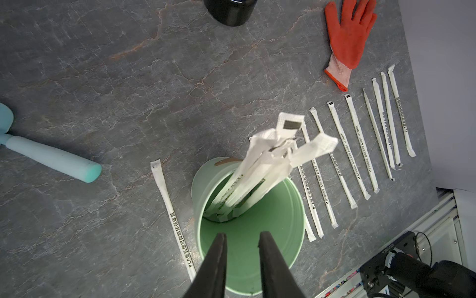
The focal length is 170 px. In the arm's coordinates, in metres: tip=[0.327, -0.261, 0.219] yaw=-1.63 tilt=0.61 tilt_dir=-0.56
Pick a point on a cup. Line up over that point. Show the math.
Cup: at (279, 219)
Where the gripper would land: (202, 185)
Gap right in the image ≈ 0.077 m
Gap up in the image ≈ -0.024 m
Image right, in the arm's axes = (cos(yaw), sin(yaw)) = (cos(-1.63), sin(-1.63)) = (-0.059, -0.998)
Image up, in the arm's axes = (-sin(yaw), cos(yaw)) = (0.998, -0.059)
Move = gap right × image right + gap up × image up = 0.077 × (-0.059, -0.998) + (-0.024) × (0.998, -0.059) = (-0.028, -0.075) m
New position = tip + move = (0.327, -0.261) + (-0.028, -0.075) = (0.299, -0.336) m
Length of the move = √((-0.028)² + (-0.075)²) = 0.080 m
Lined up already (within 0.02 m)? 0.080 ≥ 0.02, so no
